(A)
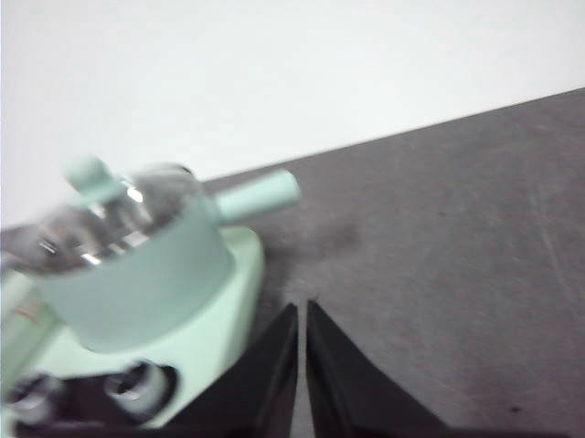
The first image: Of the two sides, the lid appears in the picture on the left.
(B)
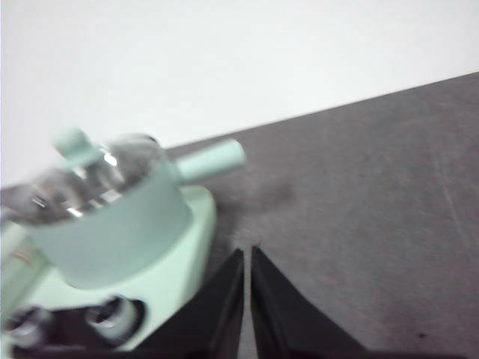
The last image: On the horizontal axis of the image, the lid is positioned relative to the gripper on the left.
